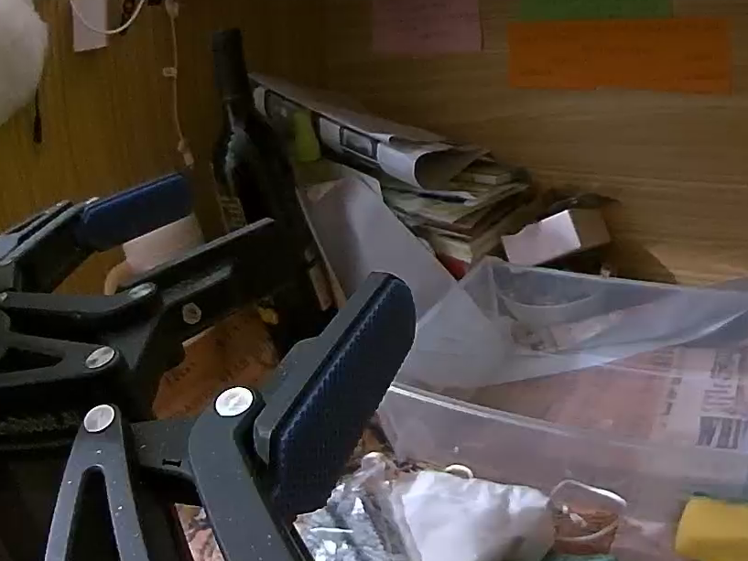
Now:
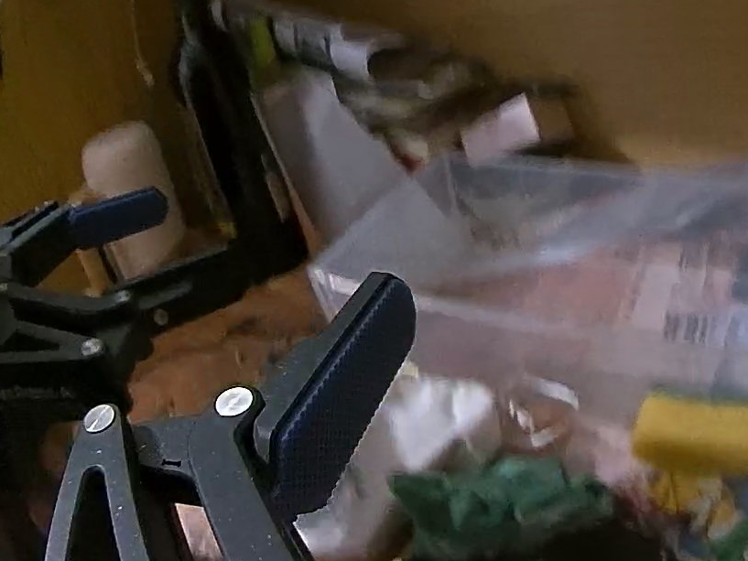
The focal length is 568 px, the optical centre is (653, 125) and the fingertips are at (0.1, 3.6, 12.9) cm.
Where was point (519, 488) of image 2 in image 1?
out of view
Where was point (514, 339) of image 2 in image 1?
[560, 442]
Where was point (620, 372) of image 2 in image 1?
[659, 475]
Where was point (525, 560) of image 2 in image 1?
out of view
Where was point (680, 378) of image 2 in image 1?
[715, 479]
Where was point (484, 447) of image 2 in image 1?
[541, 545]
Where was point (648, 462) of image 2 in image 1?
[690, 558]
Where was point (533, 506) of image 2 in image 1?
out of view
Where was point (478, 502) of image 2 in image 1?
out of view
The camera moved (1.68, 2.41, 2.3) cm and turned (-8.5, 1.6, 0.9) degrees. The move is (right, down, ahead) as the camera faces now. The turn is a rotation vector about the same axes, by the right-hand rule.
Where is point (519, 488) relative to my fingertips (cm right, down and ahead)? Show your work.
Match in image 1: out of view, so can't triangulate
Depth by eye: about 16.3 cm
Right of the camera: about -4.6 cm
Down from the camera: about 12.6 cm
From the fingertips = (right, down, depth) - fingertips = (-4.6, 12.6, 16.3) - (0.1, 3.6, 12.9) = (-4.7, 9.0, 3.4) cm
Between the fingers? no
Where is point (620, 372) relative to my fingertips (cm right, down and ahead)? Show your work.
Match in image 1: (659, 475)
Lens distortion: too large to triangulate
Depth by eye: about 24.5 cm
Right of the camera: about -1.5 cm
Down from the camera: about 11.5 cm
From the fingertips = (right, down, depth) - fingertips = (-1.5, 11.5, 24.5) - (0.1, 3.6, 12.9) = (-1.6, 7.9, 11.6) cm
Between the fingers? no
